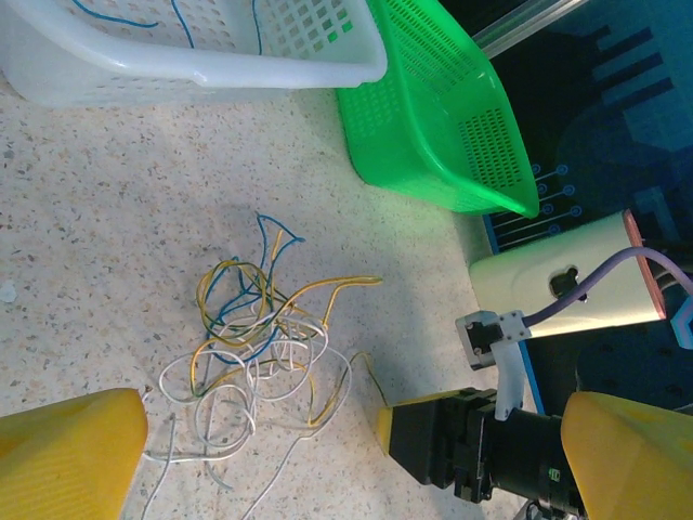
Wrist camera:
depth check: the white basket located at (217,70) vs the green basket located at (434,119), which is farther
The green basket.

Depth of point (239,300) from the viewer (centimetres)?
Approximately 28.8 cm.

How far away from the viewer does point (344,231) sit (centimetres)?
Approximately 40.2 cm.

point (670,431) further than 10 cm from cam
No.

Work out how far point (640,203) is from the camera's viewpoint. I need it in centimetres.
Approximately 62.2 cm.

